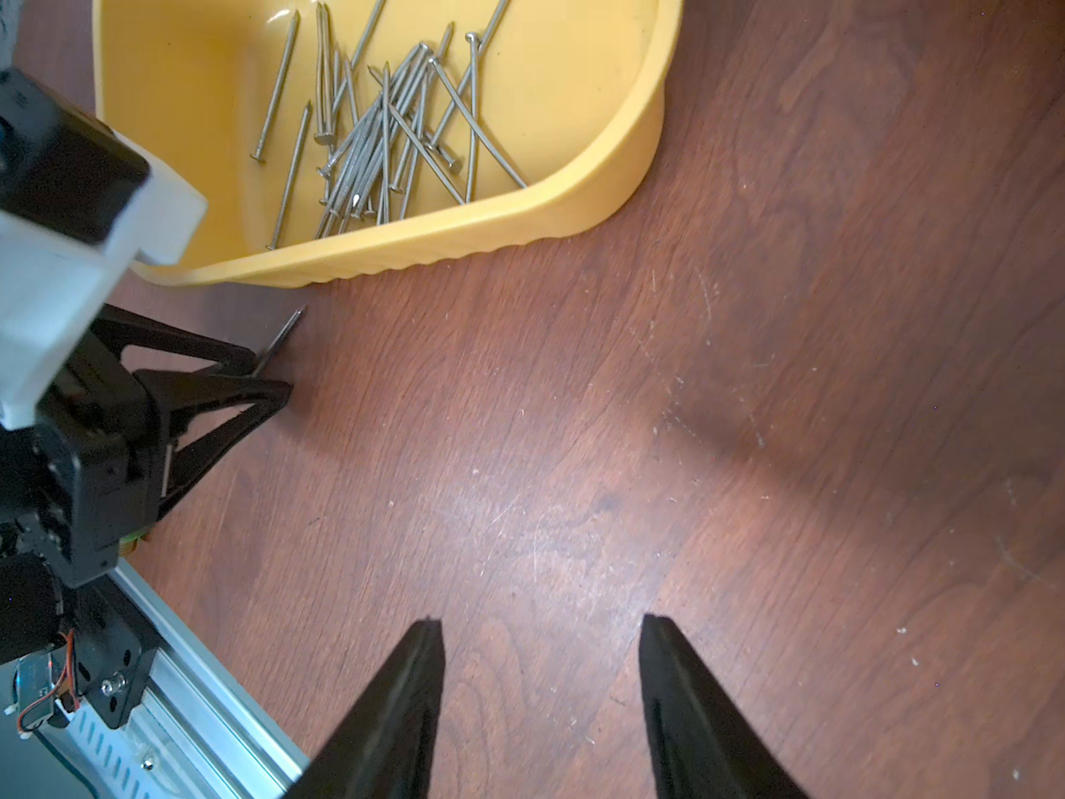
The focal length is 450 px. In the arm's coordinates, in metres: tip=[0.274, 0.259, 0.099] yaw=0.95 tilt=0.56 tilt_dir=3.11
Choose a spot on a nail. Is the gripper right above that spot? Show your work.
Nail: at (293, 28)
Spot straight below the gripper: (622, 525)
Error right in the picture ≈ -0.167 m
Error up in the picture ≈ 0.222 m
Picture right, in the arm's axes = (cos(yaw), sin(yaw)) = (cos(0.95), sin(0.95)) = (0.582, 0.813)
Picture up, in the arm's axes = (-sin(yaw), cos(yaw)) = (-0.813, 0.582)
Move = error right × picture right + error up × picture up = -0.167 × (0.582, 0.813) + 0.222 × (-0.813, 0.582) = (-0.278, -0.007) m
Target = tip + move = (0.274, 0.259) + (-0.278, -0.007) = (-0.004, 0.252) m
Distance to move = √((-0.278)² + (-0.007)²) = 0.278 m
Lined up (within 0.02 m)? 0.278 ≥ 0.02, so no
